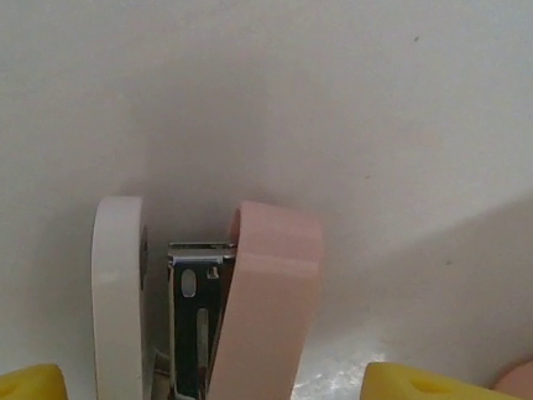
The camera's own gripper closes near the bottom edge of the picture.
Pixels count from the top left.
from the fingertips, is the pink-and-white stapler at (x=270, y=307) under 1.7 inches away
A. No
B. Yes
B. Yes
